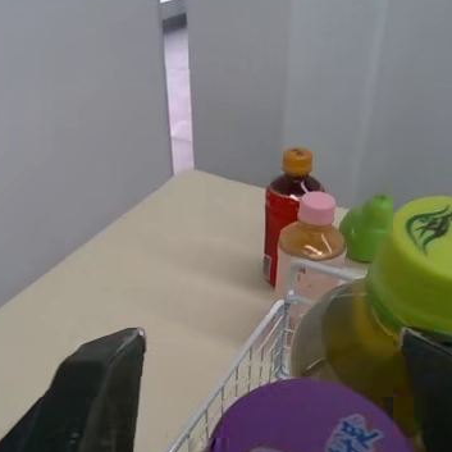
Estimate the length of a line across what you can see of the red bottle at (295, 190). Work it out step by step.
Actual size ~ 11.7 cm
Endpoints: (264, 257), (312, 154)
Apparent size = sqrt((312 - 264)**2 + (257 - 154)**2) = 114 px
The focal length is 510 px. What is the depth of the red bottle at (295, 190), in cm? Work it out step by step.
Depth = focal length * actual size / apparent size = 510 * 11.7 / 114 = 52.3 cm
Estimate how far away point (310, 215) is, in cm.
42.1
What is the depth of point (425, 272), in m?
0.093
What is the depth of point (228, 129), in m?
0.868
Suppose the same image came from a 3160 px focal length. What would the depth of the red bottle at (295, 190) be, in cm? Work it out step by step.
Depth = focal length * actual size / apparent size = 3160 * 11.7 / 114 = 324.3 cm
